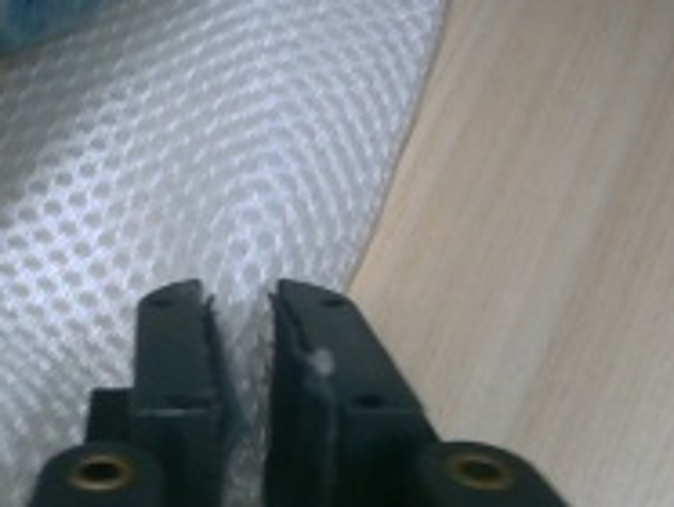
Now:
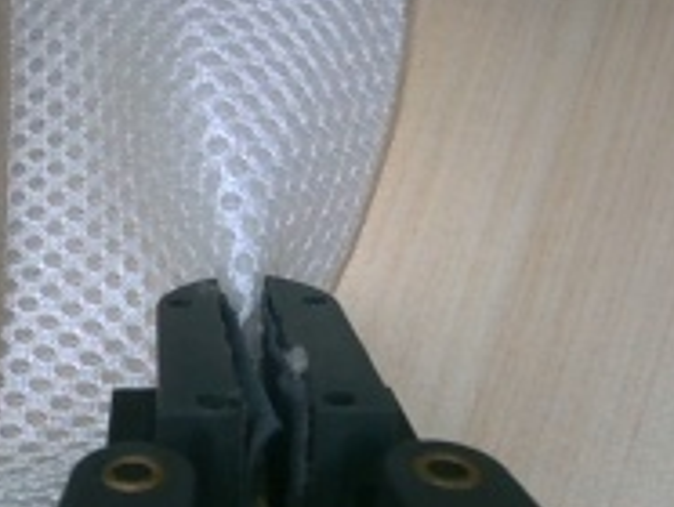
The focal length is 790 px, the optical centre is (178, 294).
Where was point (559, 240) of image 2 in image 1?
[631, 220]
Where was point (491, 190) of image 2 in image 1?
[574, 168]
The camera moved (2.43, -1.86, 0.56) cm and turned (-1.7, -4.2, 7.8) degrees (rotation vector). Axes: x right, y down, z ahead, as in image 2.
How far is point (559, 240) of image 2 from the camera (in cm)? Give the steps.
Match in image 1: (631, 220)
Lens distortion: small
Without the rotation = (631, 220) rotated by (1.7, 4.2, -7.8) degrees = (697, 124)
Shift in x = 697 - 559 = 138 px
Pixels from centre = 697 - 178 = 519 px
Depth = (focal length * move right - pixels from centre * move ahead) / shift = (790 * 2.43 - 519 * 0.56) / 138 = (1919.7 - 290.64) / 138 = 1629.06 / 138 = 11.8 cm
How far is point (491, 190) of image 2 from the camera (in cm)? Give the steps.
Match in image 1: (574, 168)
Lens distortion: small
Without the rotation = (574, 168) rotated by (1.7, 4.2, -7.8) degrees = (628, 79)
Shift in x = 628 - 491 = 137 px
Pixels from centre = 628 - 178 = 450 px
Depth = (focal length * move right - pixels from centre * move ahead) / shift = (790 * 2.43 - 450 * 0.56) / 137 = (1919.7 - 252) / 137 = 1667.7 / 137 = 12.2 cm
